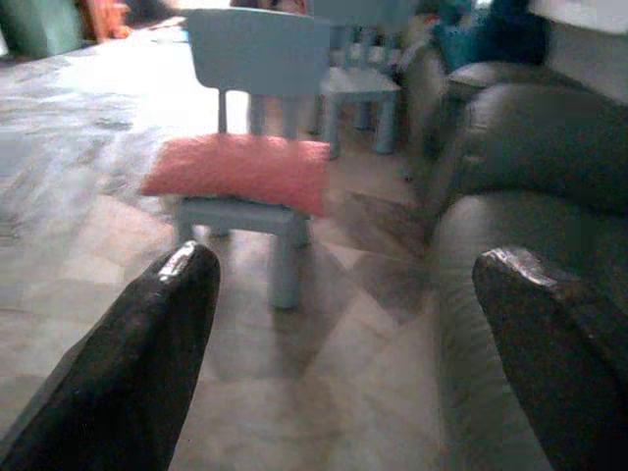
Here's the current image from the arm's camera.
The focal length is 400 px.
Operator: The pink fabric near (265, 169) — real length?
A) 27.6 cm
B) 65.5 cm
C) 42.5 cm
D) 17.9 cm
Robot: C) 42.5 cm
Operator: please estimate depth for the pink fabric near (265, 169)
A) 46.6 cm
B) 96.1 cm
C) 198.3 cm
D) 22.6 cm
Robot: B) 96.1 cm
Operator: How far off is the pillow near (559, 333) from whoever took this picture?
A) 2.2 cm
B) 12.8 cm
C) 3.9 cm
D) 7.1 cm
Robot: D) 7.1 cm
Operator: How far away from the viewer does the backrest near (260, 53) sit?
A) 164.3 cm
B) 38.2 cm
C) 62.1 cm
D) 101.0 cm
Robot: D) 101.0 cm
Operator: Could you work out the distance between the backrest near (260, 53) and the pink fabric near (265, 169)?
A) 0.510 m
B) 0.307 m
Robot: B) 0.307 m
